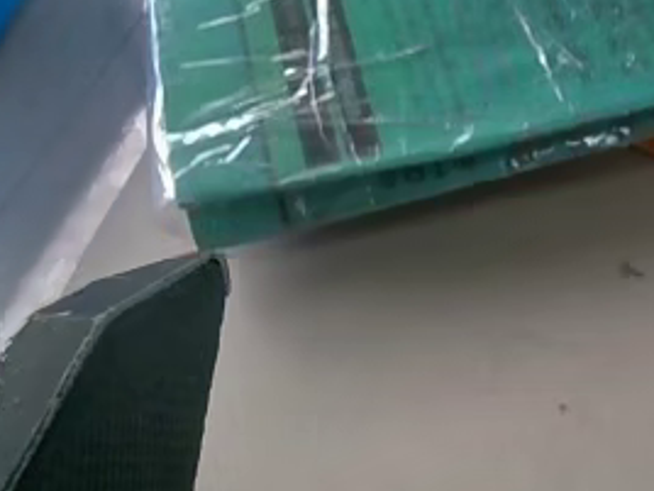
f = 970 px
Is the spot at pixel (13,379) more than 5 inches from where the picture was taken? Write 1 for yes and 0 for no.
0
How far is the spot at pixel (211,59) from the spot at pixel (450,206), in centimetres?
A string stretched from the spot at pixel (211,59) to the spot at pixel (450,206) would measure 8.6 centimetres.
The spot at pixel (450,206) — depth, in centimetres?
From the lens, the spot at pixel (450,206) is about 29.8 centimetres away.
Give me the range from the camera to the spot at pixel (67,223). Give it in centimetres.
The spot at pixel (67,223) sits 32.5 centimetres from the camera.
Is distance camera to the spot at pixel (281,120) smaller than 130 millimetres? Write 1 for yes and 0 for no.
0
